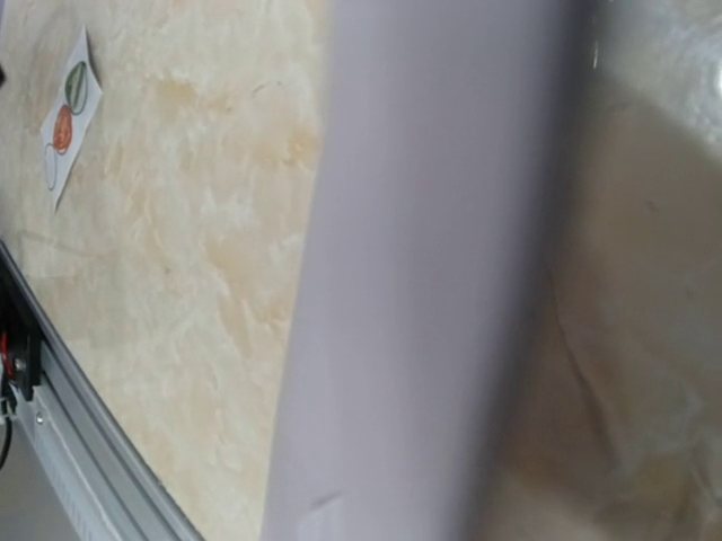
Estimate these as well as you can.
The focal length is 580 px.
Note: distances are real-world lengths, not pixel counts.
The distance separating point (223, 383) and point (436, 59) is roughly 14.5 centimetres.
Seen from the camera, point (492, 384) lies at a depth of 13.3 centimetres.
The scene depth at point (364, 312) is 16.2 centimetres.
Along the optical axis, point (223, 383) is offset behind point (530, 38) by 9.9 centimetres.
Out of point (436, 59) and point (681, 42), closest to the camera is point (681, 42).
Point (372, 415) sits 16.2 centimetres from the camera.
